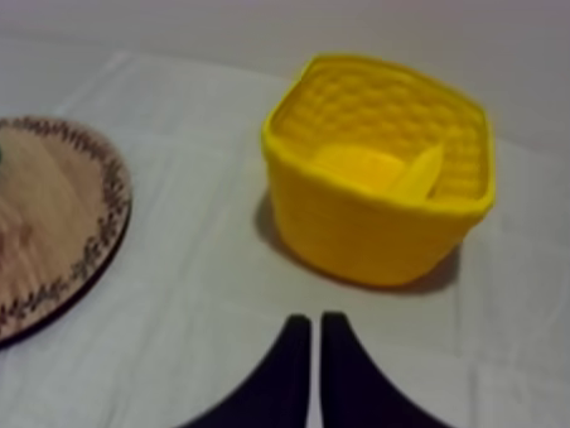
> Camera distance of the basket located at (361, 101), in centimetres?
The camera is 48.0 centimetres from the basket located at (361, 101).
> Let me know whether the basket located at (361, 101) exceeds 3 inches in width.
Yes.
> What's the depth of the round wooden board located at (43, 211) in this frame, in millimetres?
Roughly 374 millimetres from the viewpoint.
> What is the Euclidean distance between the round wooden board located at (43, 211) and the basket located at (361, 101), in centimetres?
About 32.1 centimetres.
